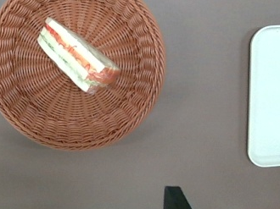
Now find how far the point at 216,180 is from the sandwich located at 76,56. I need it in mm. Just about 379 millimetres.
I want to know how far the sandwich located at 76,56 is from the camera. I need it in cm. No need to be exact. The depth is 47 centimetres.
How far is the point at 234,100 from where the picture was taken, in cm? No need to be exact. Estimated at 64 centimetres.
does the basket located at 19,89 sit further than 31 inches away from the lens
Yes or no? No
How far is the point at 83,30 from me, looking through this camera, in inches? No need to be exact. I'd estimate 22 inches.
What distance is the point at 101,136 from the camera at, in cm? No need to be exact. The point at 101,136 sits about 57 centimetres away.
